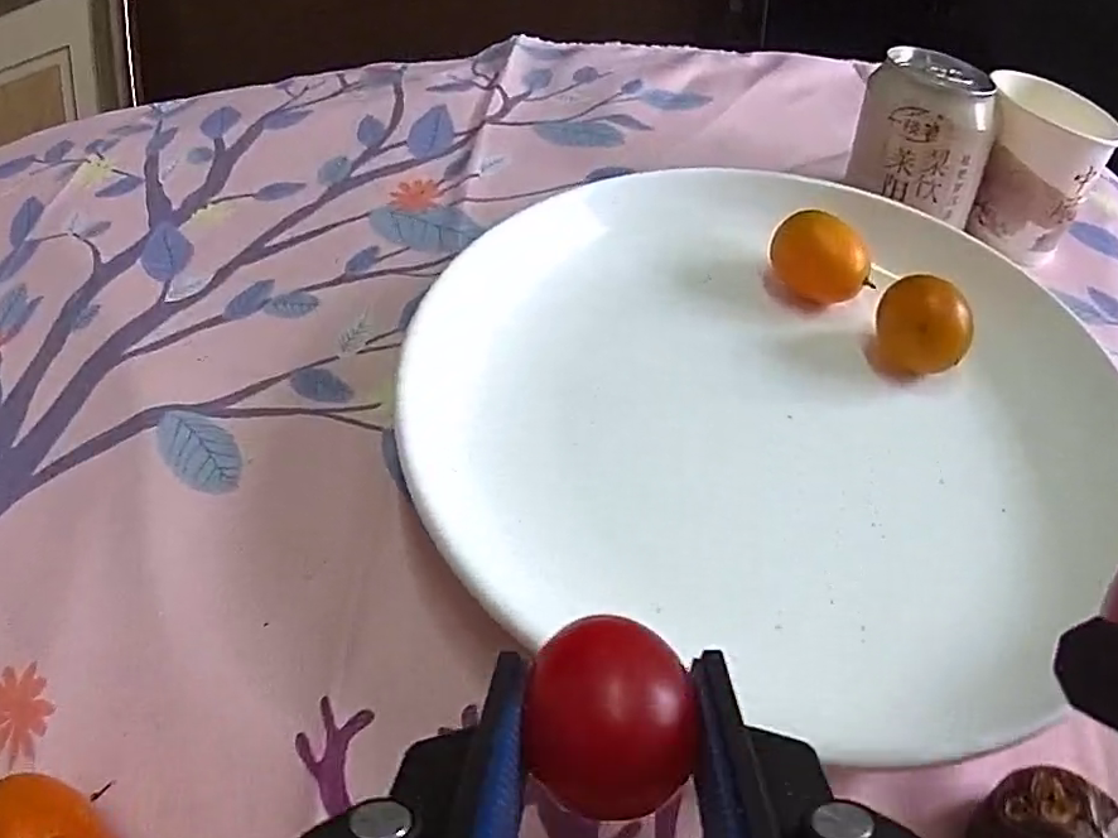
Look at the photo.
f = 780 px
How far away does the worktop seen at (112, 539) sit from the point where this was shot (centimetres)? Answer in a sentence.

Seen from the camera, the worktop seen at (112, 539) lies at a depth of 21.6 cm.

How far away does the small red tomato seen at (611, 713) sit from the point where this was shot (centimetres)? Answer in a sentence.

Seen from the camera, the small red tomato seen at (611, 713) lies at a depth of 10.3 cm.

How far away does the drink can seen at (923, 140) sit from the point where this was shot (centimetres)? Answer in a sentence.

Seen from the camera, the drink can seen at (923, 140) lies at a depth of 29.5 cm.

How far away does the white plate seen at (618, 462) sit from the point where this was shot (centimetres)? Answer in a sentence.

Seen from the camera, the white plate seen at (618, 462) lies at a depth of 24.2 cm.

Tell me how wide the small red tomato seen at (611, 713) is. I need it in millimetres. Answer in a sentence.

The small red tomato seen at (611, 713) has a width of 25 mm.

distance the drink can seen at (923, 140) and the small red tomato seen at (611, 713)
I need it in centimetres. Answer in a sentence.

A string stretched from the drink can seen at (923, 140) to the small red tomato seen at (611, 713) would measure 29.7 cm.

